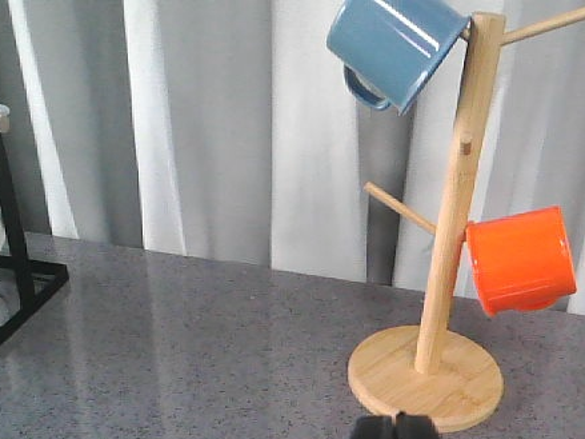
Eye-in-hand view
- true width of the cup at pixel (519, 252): 7 centimeters
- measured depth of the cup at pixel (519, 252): 46 centimeters
